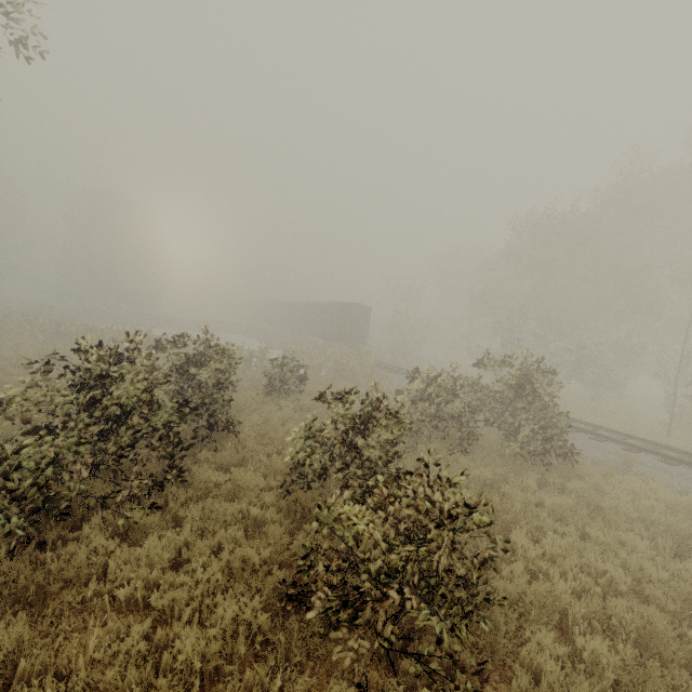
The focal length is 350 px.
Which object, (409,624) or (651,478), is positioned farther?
(651,478)

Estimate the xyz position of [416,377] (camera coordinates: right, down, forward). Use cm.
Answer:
(269, 121, 1312)

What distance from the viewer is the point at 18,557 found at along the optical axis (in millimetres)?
4629

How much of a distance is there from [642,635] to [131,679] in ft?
20.1

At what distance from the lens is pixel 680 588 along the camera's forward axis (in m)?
5.18

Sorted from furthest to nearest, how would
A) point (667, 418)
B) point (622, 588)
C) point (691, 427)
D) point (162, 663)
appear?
point (667, 418)
point (691, 427)
point (622, 588)
point (162, 663)

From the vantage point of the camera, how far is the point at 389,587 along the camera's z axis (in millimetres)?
3477

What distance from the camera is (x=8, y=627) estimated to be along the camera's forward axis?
3.51 meters

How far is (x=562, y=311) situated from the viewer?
2519cm

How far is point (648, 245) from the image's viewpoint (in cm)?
2581

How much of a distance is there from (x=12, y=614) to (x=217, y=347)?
20.9ft

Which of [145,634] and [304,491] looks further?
[304,491]

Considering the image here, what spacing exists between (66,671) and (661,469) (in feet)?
47.8

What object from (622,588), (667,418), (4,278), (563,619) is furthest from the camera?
(4,278)

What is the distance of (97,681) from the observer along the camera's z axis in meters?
3.27

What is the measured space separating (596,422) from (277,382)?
15.7 meters

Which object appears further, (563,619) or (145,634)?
(563,619)

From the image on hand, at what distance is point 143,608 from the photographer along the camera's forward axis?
4.44 meters

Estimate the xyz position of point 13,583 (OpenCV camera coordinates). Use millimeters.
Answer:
(-4016, 2867, 4180)

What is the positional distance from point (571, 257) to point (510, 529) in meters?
22.6

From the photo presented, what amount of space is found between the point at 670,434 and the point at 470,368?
21.6 metres

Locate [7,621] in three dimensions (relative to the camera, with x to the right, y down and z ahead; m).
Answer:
(-3.51, 2.85, 3.58)

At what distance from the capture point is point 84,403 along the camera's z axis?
210 inches
